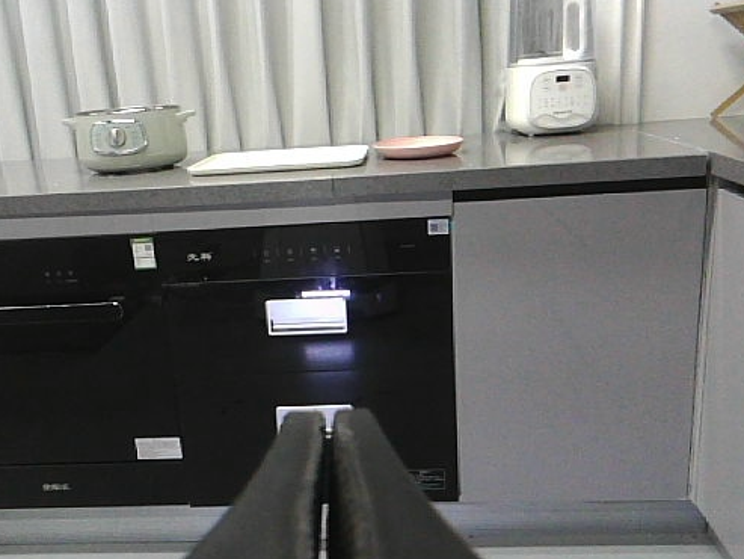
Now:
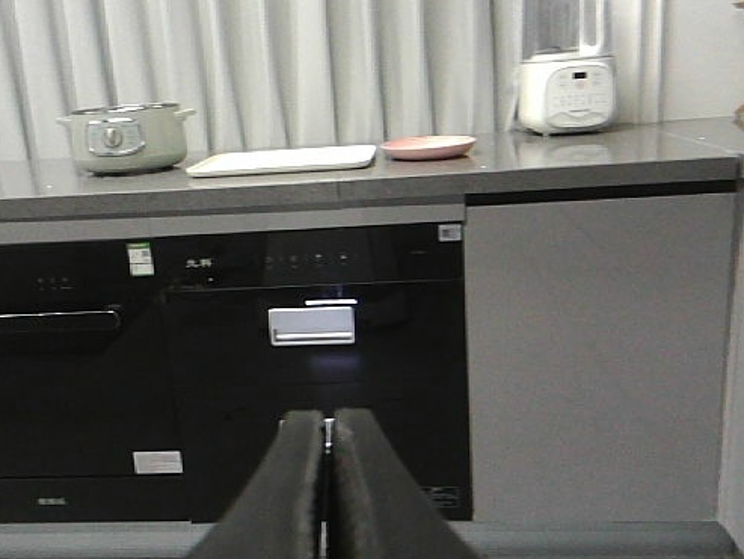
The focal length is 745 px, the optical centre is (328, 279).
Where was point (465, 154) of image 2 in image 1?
[453, 153]
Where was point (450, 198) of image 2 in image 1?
[438, 194]
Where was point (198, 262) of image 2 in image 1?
[199, 255]
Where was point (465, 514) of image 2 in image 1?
[452, 495]
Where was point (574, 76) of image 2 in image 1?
[557, 79]
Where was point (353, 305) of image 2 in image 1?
[346, 296]
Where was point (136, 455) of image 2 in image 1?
[138, 441]
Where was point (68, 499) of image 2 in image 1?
[72, 485]
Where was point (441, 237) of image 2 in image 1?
[429, 232]
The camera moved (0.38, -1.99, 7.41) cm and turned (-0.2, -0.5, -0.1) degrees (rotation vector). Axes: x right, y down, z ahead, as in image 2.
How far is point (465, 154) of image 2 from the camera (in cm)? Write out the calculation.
Same point in image 1: (453, 153)
Lens distortion: small
With the camera's turn undone = (453, 153) rotated by (0.2, 0.5, 0.1) degrees = (460, 150)
Shift in x = 460 − 465 = -5 px, too small to triangulate
Estimated depth ≈ 152.3 cm
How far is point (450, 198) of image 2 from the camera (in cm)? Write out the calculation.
Same point in image 1: (438, 194)
Lens distortion: small
With the camera's turn undone = (438, 194) rotated by (0.2, 0.5, 0.1) degrees = (445, 191)
Shift in y = 191 − 198 = -7 px, too small to triangulate
Estimated depth ≈ 132.5 cm
